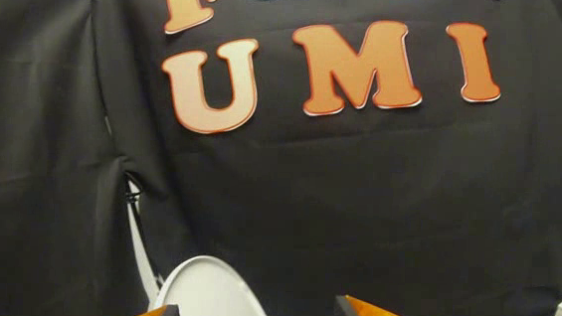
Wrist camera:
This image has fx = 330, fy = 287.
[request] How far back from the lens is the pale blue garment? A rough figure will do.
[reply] not visible
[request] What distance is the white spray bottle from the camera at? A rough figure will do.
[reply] no white spray bottle in view
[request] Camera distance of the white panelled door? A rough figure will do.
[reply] not in the image
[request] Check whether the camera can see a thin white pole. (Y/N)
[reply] Y
